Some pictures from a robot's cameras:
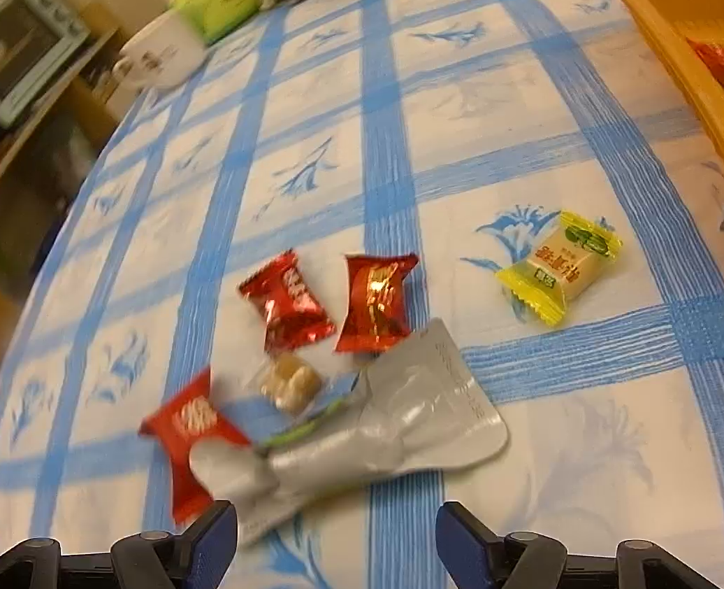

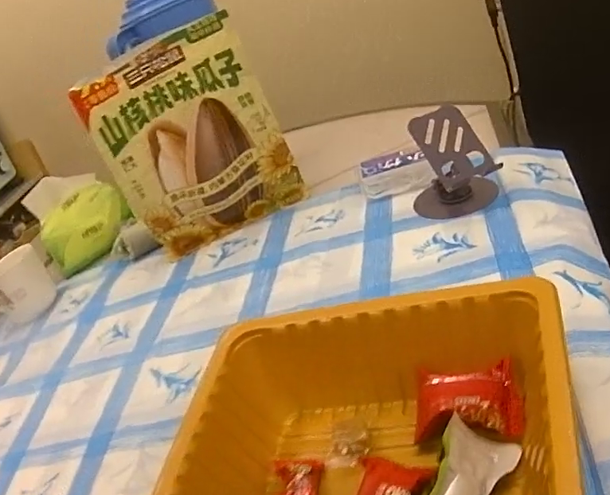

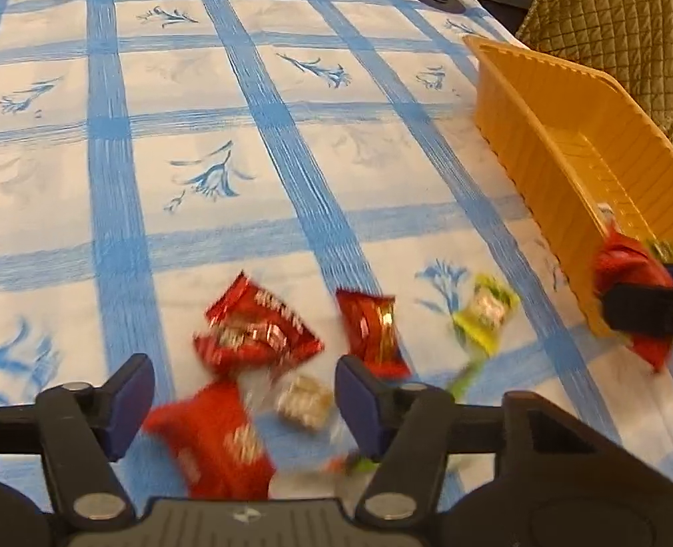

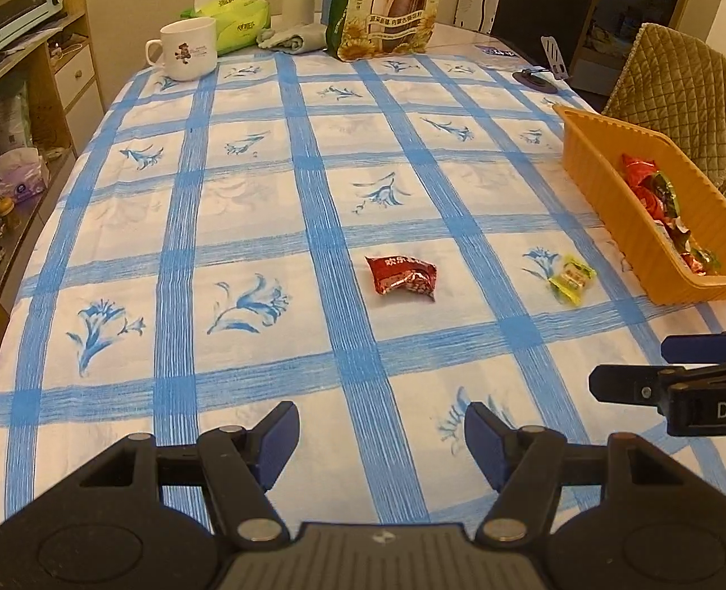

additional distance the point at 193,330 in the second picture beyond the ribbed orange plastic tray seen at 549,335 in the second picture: 0.270 m.
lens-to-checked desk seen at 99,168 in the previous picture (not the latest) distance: 0.274 m.
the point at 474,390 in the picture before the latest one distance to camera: 0.255 m.
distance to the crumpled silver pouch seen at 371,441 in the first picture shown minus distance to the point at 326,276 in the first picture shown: -0.087 m.
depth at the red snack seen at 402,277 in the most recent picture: 0.292 m.
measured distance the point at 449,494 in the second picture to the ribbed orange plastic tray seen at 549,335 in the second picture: 0.098 m.
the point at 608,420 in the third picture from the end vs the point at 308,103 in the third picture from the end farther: The point at 308,103 in the third picture from the end.
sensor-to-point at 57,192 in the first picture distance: 1.279 m.
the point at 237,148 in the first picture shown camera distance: 0.394 m.
